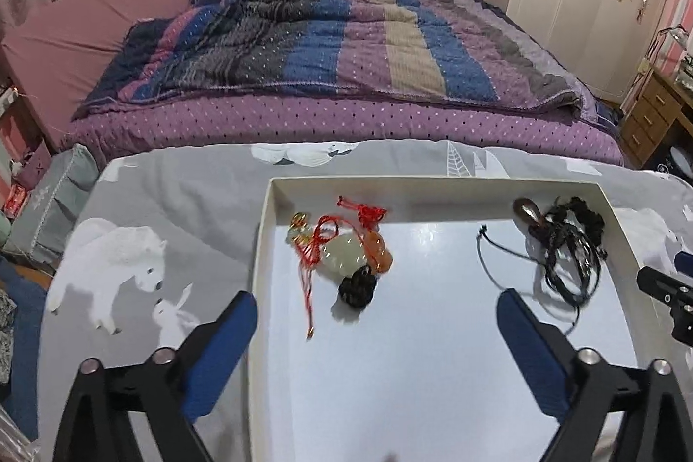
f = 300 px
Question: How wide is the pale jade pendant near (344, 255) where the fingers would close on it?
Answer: Approximately 3.1 centimetres

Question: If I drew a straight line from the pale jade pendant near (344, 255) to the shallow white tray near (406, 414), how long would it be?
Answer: Approximately 12.0 centimetres

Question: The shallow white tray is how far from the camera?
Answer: Approximately 16.2 centimetres

